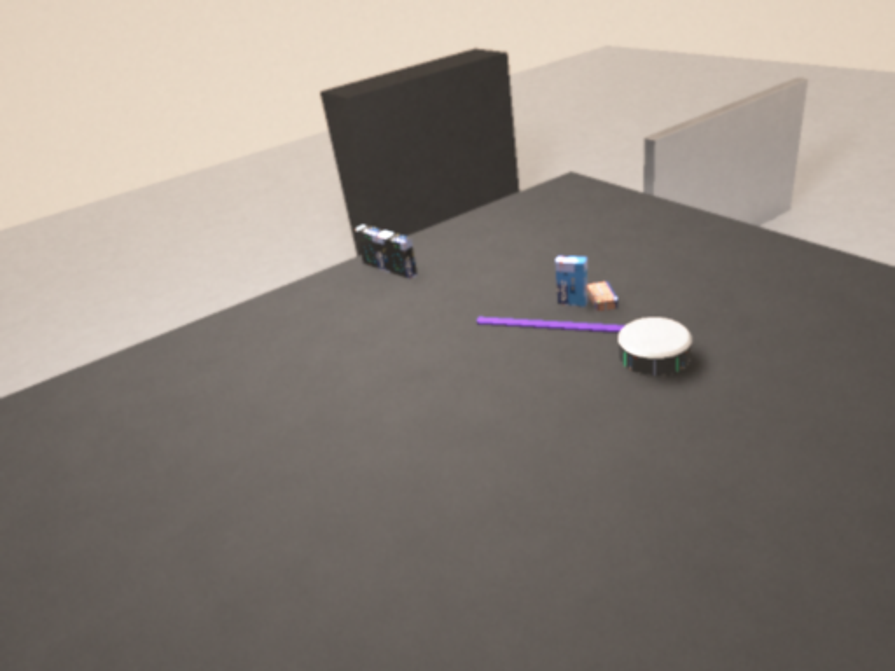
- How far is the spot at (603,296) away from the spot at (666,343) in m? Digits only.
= 0.166
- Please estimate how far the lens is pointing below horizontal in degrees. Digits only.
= 32
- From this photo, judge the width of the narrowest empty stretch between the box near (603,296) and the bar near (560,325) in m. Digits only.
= 0.039
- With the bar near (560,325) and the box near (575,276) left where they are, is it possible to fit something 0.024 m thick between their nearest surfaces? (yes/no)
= yes
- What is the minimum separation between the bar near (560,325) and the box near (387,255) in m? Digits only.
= 0.186
